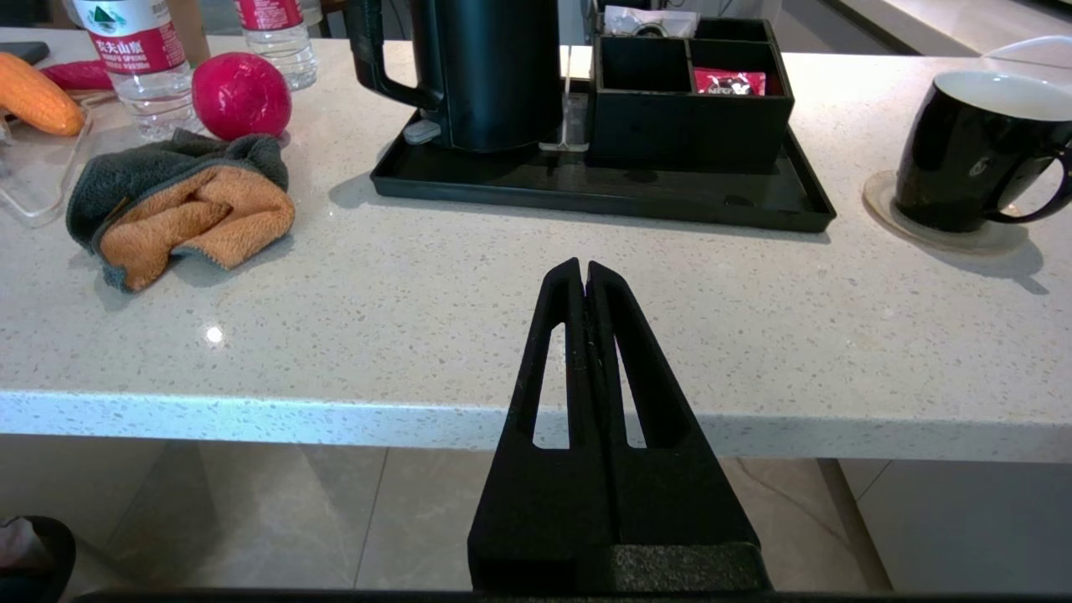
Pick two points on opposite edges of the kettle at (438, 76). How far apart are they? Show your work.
Real size ≈ 16.7 cm
Edges: (357, 76), (559, 76)
Size in the image = 559 - 357 = 202 px
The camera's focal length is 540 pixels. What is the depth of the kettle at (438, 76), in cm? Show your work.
Distance from the camera = focal length * real size / size in the image = 540 * 16.7 / 202 = 44.6 cm
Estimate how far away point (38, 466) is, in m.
1.170
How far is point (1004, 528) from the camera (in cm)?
72.7
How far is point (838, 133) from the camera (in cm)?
53.8
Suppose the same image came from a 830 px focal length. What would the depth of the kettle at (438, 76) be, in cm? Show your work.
Distance from the camera = focal length * real size / size in the image = 830 * 16.7 / 202 = 68.6 cm
